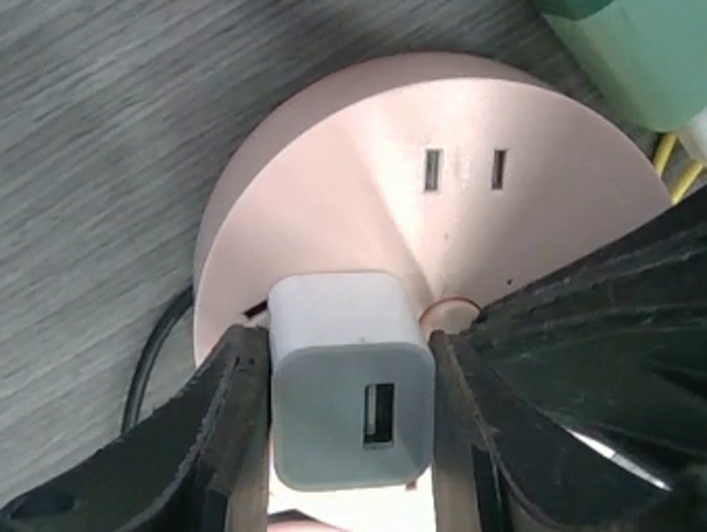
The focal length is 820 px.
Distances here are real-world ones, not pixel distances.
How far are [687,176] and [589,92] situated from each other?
0.031 m

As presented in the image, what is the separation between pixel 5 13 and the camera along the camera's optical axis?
0.157 m

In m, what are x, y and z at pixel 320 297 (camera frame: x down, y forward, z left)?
(0.005, 0.141, 0.006)

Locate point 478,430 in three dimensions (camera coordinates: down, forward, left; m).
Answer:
(0.019, 0.094, -0.014)

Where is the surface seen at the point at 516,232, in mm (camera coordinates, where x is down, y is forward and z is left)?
(-6, 154, -31)

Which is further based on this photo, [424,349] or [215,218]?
[215,218]

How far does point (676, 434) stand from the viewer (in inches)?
5.08

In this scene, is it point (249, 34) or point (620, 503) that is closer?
point (620, 503)

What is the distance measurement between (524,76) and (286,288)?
0.060m

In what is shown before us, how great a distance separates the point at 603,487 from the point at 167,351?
0.129m

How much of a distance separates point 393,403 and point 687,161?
107mm

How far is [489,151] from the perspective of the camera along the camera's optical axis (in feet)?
0.485

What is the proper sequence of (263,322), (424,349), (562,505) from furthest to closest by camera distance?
1. (263,322)
2. (424,349)
3. (562,505)

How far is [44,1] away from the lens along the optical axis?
0.157 metres

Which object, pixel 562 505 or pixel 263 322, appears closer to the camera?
pixel 562 505

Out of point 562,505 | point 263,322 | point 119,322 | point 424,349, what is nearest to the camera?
point 562,505

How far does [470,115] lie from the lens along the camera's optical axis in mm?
145

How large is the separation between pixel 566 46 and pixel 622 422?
86mm

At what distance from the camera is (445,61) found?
0.509ft

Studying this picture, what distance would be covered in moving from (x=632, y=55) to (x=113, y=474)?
122 mm

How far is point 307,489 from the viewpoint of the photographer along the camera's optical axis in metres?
0.135

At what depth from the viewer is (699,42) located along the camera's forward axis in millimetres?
155

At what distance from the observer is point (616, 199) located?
0.155 metres
